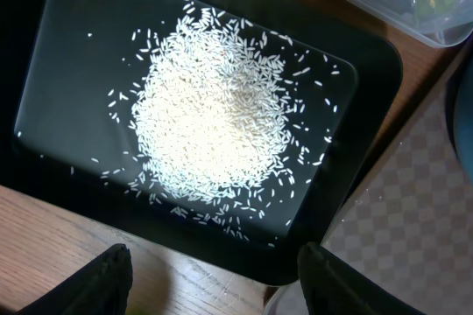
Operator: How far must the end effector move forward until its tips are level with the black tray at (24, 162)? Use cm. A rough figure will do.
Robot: Roughly 14 cm.
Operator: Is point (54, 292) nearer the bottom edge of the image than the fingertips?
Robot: Yes.
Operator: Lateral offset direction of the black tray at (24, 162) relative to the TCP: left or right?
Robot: The black tray at (24, 162)? left.
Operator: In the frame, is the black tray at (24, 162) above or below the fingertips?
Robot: The black tray at (24, 162) appears above the fingertips in the frame.
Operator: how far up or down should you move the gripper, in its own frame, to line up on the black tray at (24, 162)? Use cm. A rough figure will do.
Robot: You'd move 4 cm down.
